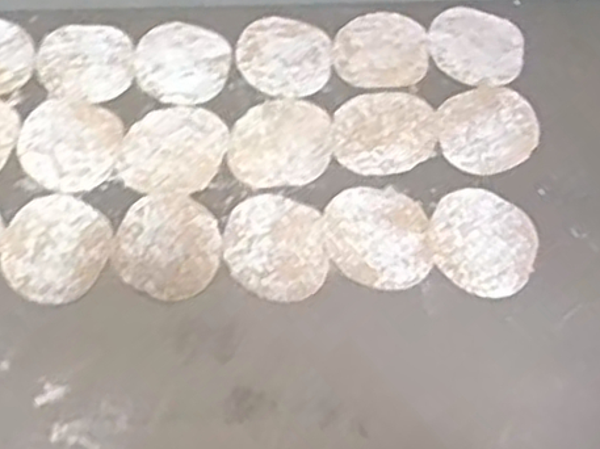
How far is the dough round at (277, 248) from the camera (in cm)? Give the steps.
Endpoints: (277, 194), (277, 302)
True size ≈ 8.1 cm
Size in the image = 302 - 194 = 108 px
Focal length ≈ 870 px
Depth = focal length · true size / size in the image = 870 · 8.1 / 108 = 65.2 cm
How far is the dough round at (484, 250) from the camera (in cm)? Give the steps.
Endpoints: (429, 240), (540, 240)
True size ≈ 8.4 cm
Size in the image = 540 - 429 = 111 px
Depth = focal length · true size / size in the image = 870 · 8.4 / 111 = 65.8 cm
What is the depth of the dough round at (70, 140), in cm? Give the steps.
Endpoints: (16, 145), (121, 145)
True size ≈ 8.4 cm
Size in the image = 121 - 16 = 105 px
Depth = focal length · true size / size in the image = 870 · 8.4 / 105 = 69.6 cm
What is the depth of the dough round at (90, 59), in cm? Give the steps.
Endpoints: (35, 63), (132, 63)
True size ≈ 8.3 cm
Size in the image = 132 - 35 = 97 px
Depth = focal length · true size / size in the image = 870 · 8.3 / 97 = 74.4 cm
